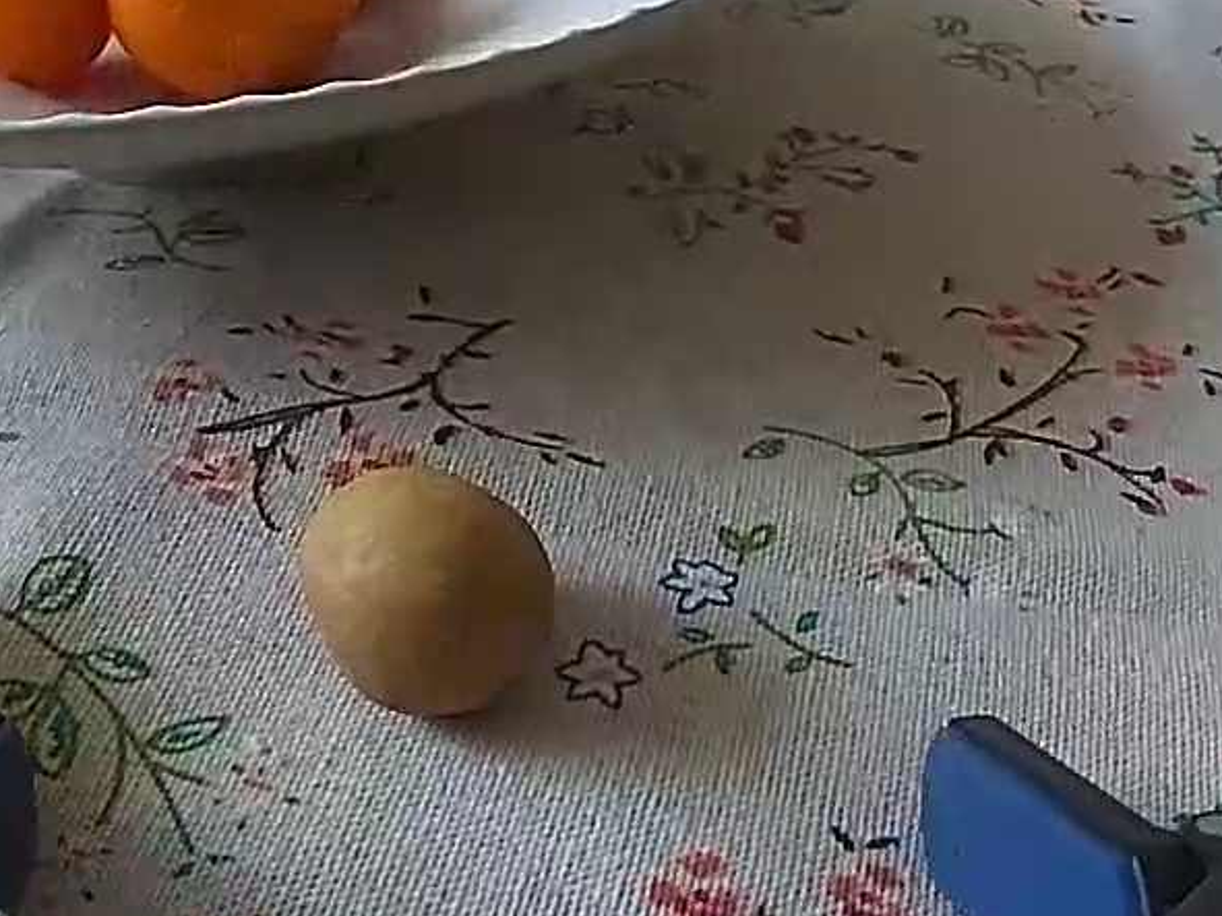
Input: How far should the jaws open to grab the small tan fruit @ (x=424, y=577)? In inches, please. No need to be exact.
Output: About 1 inch
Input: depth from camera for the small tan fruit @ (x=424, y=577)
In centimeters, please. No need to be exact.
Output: About 15 centimeters
